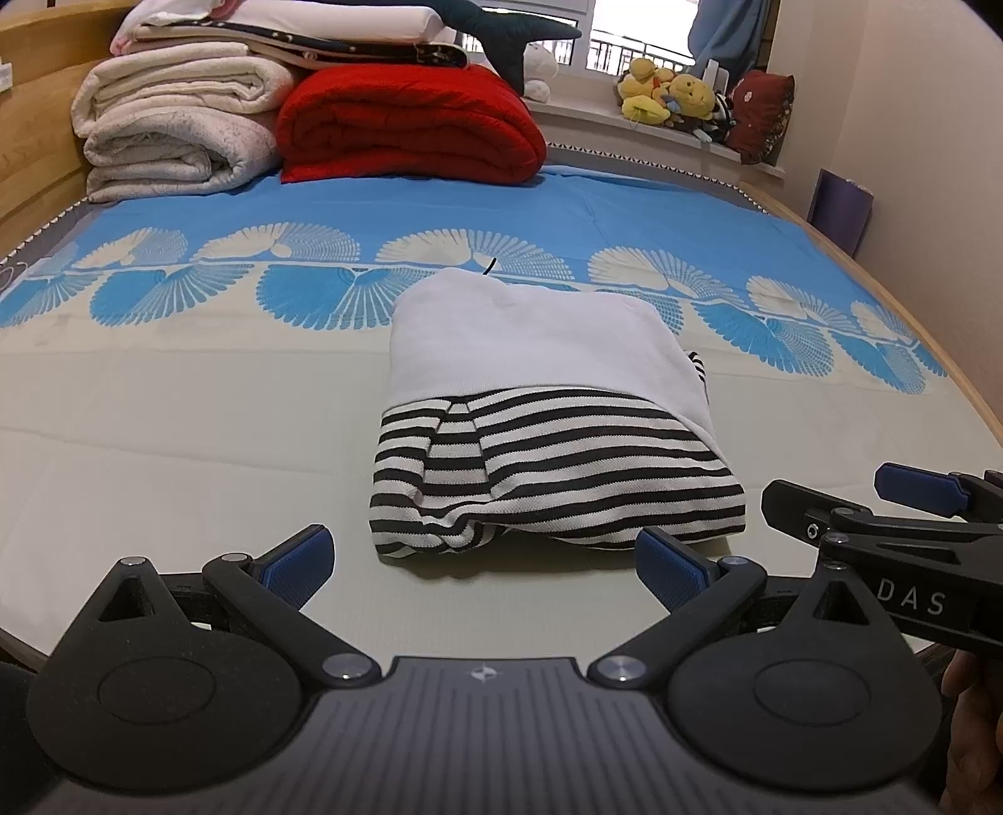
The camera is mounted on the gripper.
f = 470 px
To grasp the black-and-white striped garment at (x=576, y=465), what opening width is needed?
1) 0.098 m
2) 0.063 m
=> 1
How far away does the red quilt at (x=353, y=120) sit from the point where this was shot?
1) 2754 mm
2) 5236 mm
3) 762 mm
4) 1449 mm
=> 3
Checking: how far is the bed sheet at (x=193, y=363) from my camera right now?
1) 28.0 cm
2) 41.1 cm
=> 2
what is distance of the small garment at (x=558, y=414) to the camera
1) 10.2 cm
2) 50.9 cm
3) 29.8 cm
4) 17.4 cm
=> 3
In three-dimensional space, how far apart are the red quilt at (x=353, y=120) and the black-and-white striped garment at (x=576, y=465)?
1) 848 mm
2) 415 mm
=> 1
